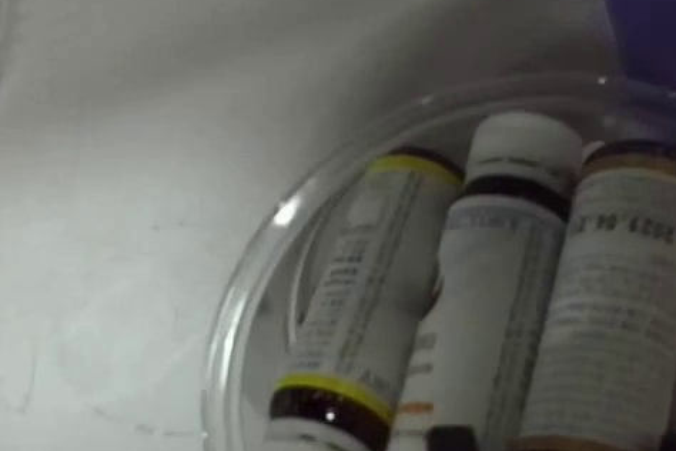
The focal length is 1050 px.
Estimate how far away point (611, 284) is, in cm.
17.8
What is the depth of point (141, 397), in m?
0.26
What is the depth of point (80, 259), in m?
0.25
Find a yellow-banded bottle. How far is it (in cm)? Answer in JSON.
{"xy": [361, 306], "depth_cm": 19.6}
